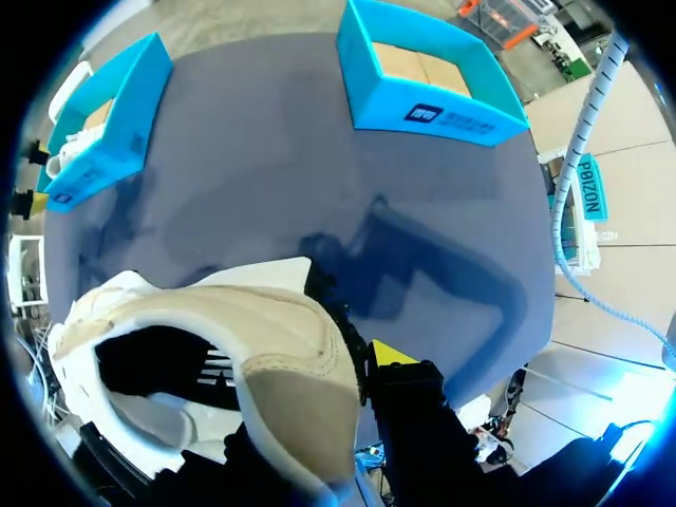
Say the depth of pixel column 346, row 195. Measure in centimeters.
=> 35
depth from camera for pixel column 503, row 208
Measure in centimeters.
=> 44
Is the separation between pixel column 191, row 230 and the camera under 60 cm? (Y/N)
=> Y.
Distance of pixel column 421, row 156 from the lens (centimeters)?
=> 38
